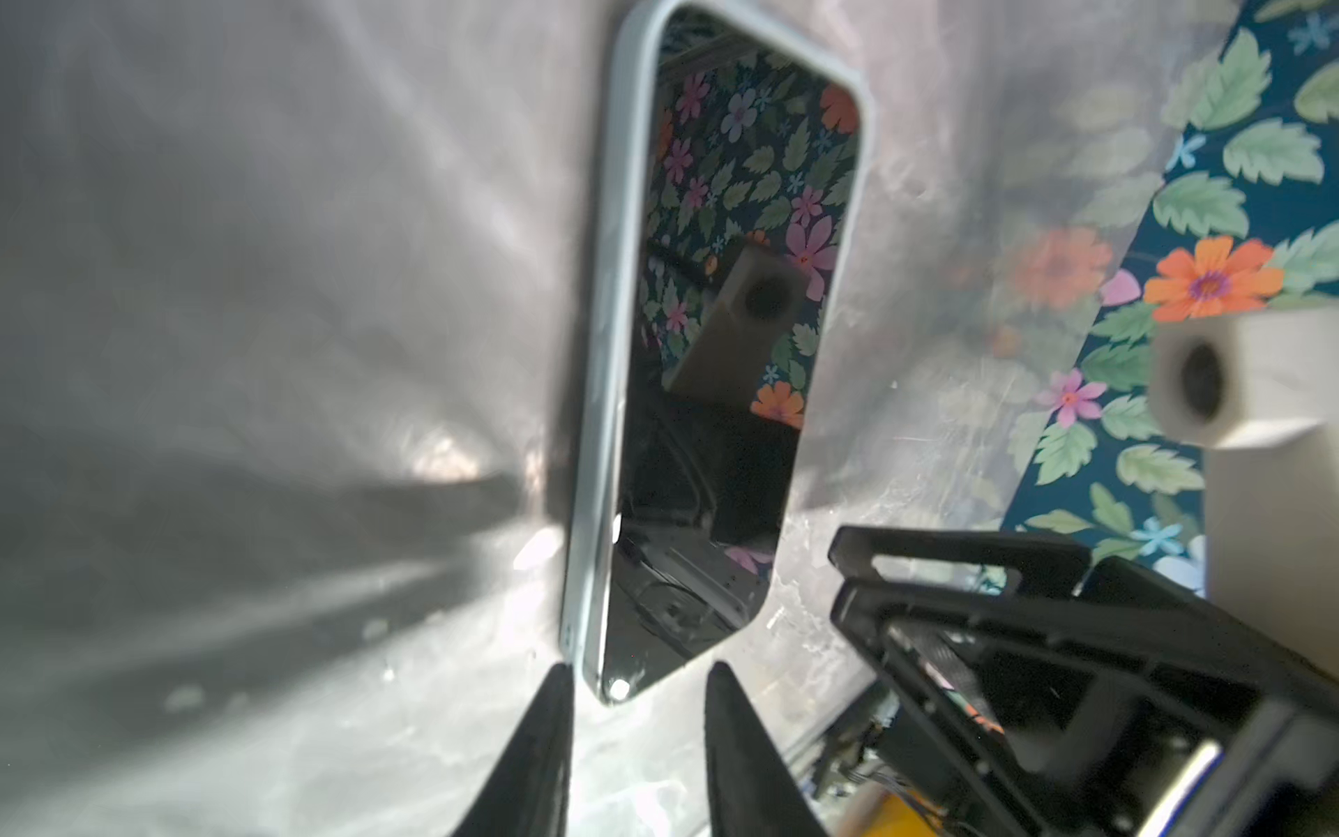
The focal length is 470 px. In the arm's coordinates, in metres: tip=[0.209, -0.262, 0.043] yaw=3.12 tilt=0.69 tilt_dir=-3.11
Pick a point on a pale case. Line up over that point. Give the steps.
Pale case: at (605, 363)
Going straight down, the gripper lands at: (567, 610)
Offset right in the picture ≈ 0.015 m
Offset up in the picture ≈ 0.054 m
Picture right, in the arm's axes = (cos(yaw), sin(yaw)) = (cos(3.12), sin(3.12)) = (-1.000, 0.022)
Picture up, in the arm's axes = (-sin(yaw), cos(yaw)) = (-0.022, -1.000)
Move = offset right × picture right + offset up × picture up = 0.015 × (-1.000, 0.022) + 0.054 × (-0.022, -1.000) = (-0.016, -0.054) m
New position = tip + move = (0.209, -0.262) + (-0.016, -0.054) = (0.193, -0.316) m
Distance to move = √((-0.016)² + (-0.054)²) = 0.056 m
Lined up already (within 0.02 m)? 0.056 ≥ 0.02, so no
